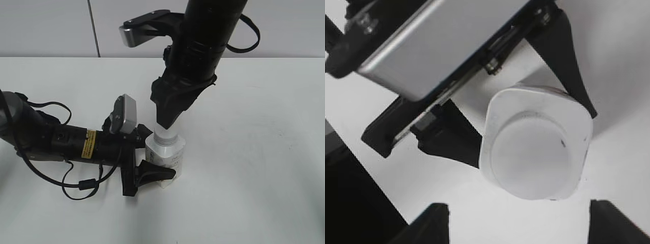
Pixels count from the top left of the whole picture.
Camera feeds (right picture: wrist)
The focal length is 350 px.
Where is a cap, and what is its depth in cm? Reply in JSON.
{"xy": [528, 146], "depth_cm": 16.9}
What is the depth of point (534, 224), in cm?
29.8
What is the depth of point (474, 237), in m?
0.31
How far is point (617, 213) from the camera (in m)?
0.11
